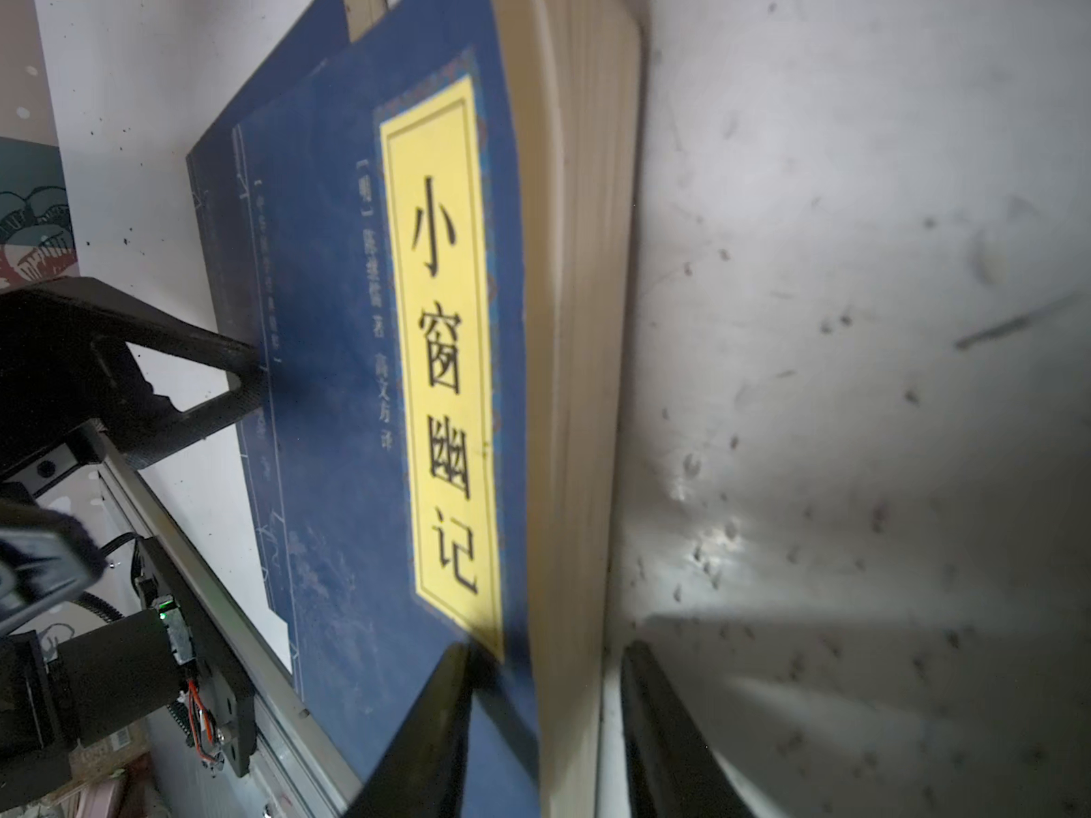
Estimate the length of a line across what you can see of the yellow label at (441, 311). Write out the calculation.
Physical size ≈ 9.4 cm
Edge pixels: (426, 100), (466, 631)
Apparent size = √((466 - 426)² + (631 - 100)²) = 533 px
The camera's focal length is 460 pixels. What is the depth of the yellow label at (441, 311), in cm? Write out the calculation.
Depth = focal length × physical size / apparent size = 460 × 9.4 / 533 = 8.1 cm
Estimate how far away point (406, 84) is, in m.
0.080
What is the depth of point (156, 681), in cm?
29.8
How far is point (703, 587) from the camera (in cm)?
8.7
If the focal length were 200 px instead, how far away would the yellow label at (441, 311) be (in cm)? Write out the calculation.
Depth = focal length × physical size / apparent size = 200 × 9.4 / 533 = 3.5 cm
